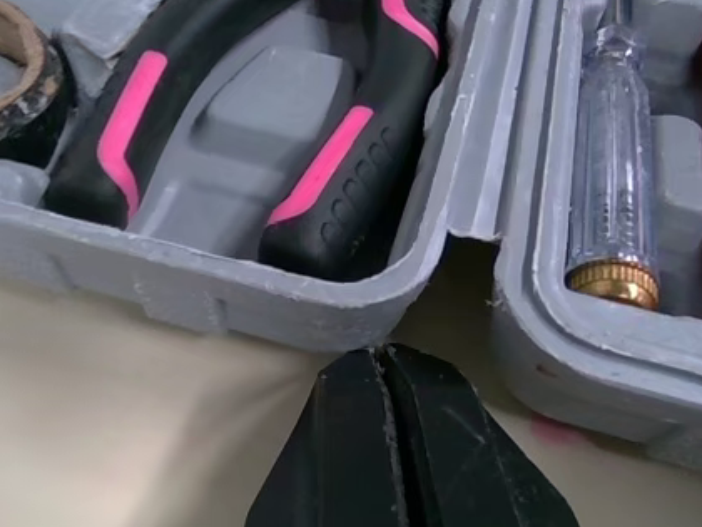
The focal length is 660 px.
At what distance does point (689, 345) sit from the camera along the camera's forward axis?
0.084 m

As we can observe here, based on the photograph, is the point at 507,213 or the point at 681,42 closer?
the point at 507,213

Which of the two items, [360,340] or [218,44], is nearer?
[360,340]

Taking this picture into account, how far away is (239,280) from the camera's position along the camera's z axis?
0.265 ft

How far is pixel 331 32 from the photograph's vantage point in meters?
0.143

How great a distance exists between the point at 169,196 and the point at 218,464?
46mm

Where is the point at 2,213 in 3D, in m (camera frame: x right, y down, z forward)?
(-0.045, -0.007, 0.084)

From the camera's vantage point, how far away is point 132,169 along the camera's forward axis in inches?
3.85

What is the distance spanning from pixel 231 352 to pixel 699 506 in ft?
0.236

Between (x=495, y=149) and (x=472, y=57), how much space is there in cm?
2.1

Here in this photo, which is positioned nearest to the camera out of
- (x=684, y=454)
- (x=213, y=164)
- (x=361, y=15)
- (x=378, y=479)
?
(x=378, y=479)

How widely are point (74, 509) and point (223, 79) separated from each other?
0.263 feet

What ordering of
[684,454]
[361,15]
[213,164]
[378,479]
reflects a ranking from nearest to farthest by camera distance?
[378,479], [684,454], [213,164], [361,15]

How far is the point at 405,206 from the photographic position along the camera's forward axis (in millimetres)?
105

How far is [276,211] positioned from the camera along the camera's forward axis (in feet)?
0.307

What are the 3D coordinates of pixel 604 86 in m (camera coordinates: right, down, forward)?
(0.045, -0.031, 0.122)

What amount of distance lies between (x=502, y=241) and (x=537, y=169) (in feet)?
0.051

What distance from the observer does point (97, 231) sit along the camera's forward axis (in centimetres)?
8.3

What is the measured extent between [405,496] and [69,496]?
2.00 inches

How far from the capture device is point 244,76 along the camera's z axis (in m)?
0.124

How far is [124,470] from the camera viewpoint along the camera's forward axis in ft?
0.292

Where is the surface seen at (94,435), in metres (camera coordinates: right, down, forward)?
(-0.037, 0.025, 0.091)

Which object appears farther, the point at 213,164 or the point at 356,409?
the point at 213,164
